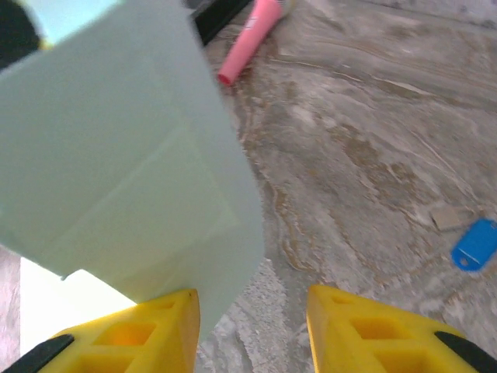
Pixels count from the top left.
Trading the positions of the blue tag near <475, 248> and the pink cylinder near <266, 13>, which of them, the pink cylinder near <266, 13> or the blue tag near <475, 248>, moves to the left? The blue tag
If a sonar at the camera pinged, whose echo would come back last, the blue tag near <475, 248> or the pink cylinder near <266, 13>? The pink cylinder
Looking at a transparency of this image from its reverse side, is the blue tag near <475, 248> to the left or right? Left
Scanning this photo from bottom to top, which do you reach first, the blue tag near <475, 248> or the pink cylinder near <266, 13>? The blue tag
